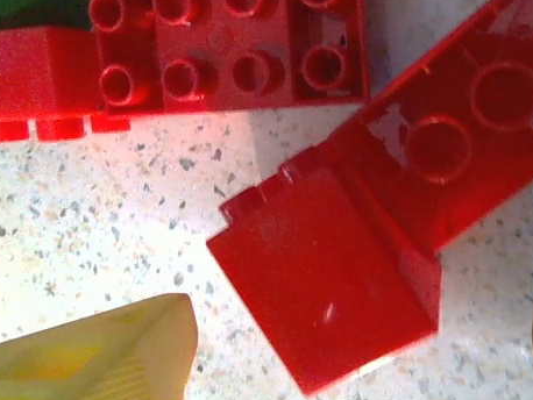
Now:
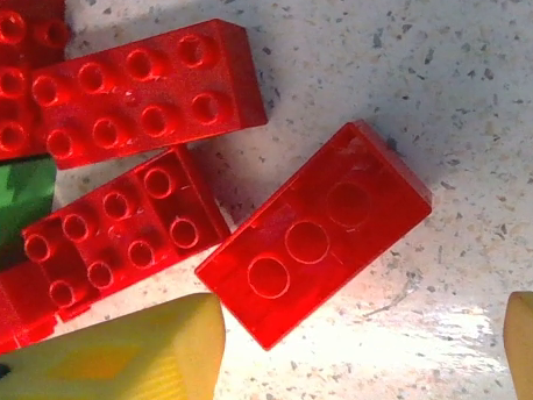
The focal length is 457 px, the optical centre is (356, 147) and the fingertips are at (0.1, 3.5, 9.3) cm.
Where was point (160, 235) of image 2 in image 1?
[284, 59]
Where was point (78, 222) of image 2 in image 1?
out of view
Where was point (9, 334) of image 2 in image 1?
[29, 113]
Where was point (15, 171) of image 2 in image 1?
out of view
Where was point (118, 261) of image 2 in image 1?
[211, 71]
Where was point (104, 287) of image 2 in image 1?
[177, 99]
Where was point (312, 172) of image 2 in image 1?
out of view
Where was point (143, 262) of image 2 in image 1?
[250, 86]
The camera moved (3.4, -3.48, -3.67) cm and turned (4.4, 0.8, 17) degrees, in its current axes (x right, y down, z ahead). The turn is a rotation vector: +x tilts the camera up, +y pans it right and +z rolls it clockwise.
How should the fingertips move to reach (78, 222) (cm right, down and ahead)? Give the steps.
In image 1: out of view, so can't triangulate
Estimated depth ≈ 13.9 cm
Right of the camera = (x − centre x) × depth ÷ focal length = (78 − 356) × 13.9 ÷ 457 = -8.5 cm
Down from the camera = (y − centre y) × depth ÷ focal length = (222 − 147) × 13.9 ÷ 457 = 2.3 cm
From the fingertips = (right, down, depth) − fingertips = (-8.5, 2.3, 13.9) − (0.1, 3.5, 9.3) = (-8.6, -1.2, 4.6) cm
If I closed now, would that point be between the fingertips? no
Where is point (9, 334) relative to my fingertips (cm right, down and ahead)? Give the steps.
In image 1: (29, 113)
Lens distortion: small
Corrected for the turn = (29, 113) rotated by (-4.4, -0.8, -17) degrees = (27, 247)
Disparity in y = 247 − 334 = -87 px
Pixels from centre = 247 − 147 = 100 px
Depth = (focal length × move down − pixels from centre × move ahead) ÷ disparity = (457 × (-3.48) − 100 × (-3.67)) ÷ (-87) = (-1590.36 − (-367)) ÷ (-87) = -1223.36 ÷ (-87) = 14.1 cm
Right of the camera ≈ -10.9 cm
Down from the camera ≈ 5.8 cm
From the fingertips = (right, down, depth) − fingertips = (-10.9, 5.8, 14.1) − (0.1, 3.5, 9.3) = (-11.0, 2.3, 4.8) cm
If I closed now, would that point be between the fingertips? no
